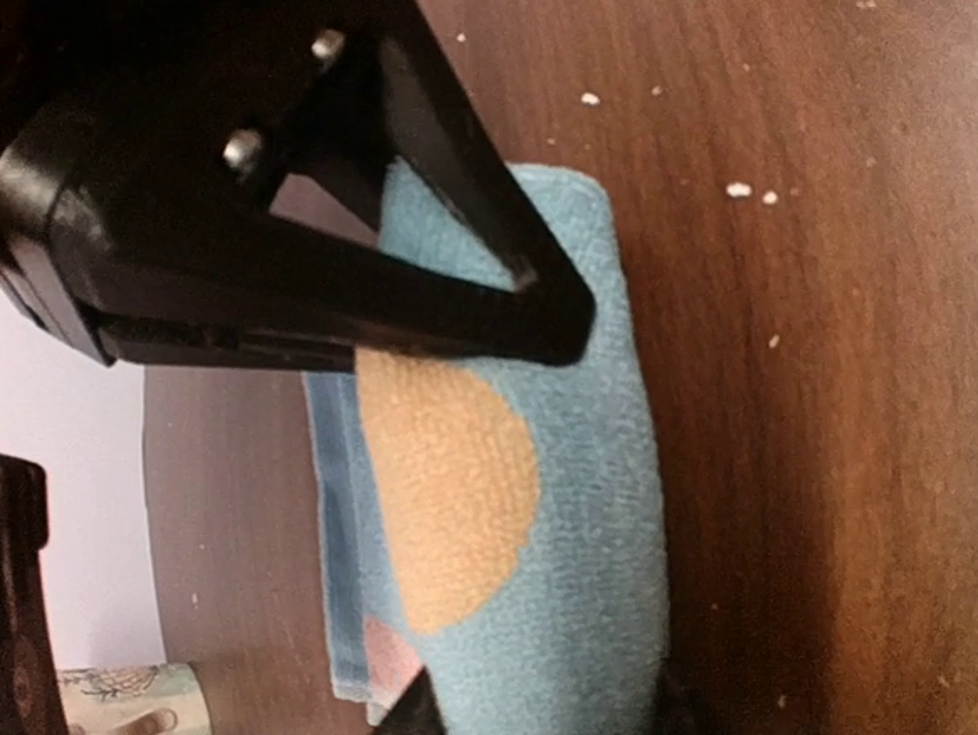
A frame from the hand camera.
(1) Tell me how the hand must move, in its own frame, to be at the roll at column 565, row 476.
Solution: 2 millimeters right / 41 millimeters up / 8 millimeters forward
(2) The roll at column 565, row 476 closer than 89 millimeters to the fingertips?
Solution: yes
